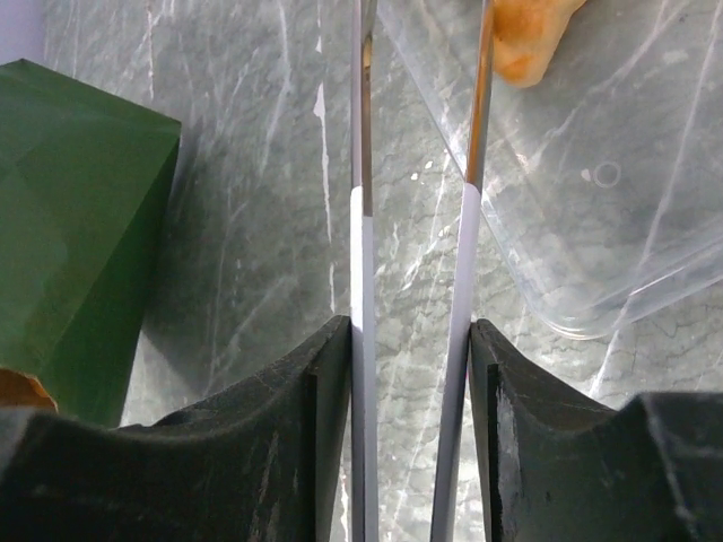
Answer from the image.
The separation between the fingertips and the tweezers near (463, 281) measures 2 cm.
